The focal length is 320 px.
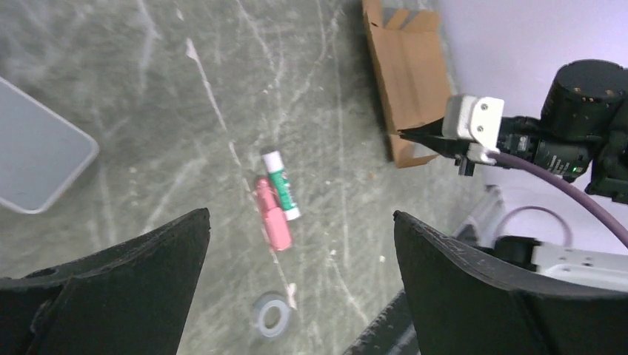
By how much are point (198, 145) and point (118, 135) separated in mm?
72

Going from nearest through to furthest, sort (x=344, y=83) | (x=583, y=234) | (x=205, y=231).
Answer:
(x=205, y=231) → (x=344, y=83) → (x=583, y=234)

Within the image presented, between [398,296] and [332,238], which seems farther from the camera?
[398,296]

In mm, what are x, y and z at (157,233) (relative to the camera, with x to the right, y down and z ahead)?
(-54, 19, 109)

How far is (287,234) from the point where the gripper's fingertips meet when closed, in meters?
0.230

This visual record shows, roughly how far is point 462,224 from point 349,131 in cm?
37.6

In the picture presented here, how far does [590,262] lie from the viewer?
46.6 centimetres

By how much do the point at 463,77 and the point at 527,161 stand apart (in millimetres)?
497

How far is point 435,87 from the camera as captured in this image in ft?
2.120

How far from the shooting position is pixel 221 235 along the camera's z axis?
0.334m

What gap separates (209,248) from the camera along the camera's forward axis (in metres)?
0.325

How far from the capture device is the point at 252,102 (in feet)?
1.219

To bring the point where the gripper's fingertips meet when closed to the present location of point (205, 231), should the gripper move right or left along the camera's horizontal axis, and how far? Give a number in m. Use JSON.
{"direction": "left", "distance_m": 0.043}

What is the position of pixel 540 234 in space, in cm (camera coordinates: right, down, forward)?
(57.2, 13.7, 79.4)

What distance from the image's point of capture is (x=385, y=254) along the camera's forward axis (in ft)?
1.659

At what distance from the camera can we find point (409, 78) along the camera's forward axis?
1.921 ft

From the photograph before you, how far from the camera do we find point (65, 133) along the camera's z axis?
0.239 metres

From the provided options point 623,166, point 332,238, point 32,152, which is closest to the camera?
point 32,152

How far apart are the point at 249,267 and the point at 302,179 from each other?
0.127 metres

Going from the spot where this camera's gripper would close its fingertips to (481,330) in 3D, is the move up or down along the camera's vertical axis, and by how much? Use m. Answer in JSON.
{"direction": "down", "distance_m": 0.017}

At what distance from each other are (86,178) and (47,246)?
0.058 meters

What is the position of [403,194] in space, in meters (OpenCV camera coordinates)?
(0.155, 0.025, 0.550)

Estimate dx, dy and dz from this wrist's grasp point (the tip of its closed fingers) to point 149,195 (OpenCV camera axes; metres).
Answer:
(-0.145, -0.003, 0.143)

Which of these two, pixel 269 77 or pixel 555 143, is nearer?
pixel 555 143

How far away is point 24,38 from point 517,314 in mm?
348

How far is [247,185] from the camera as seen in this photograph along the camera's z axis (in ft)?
1.178
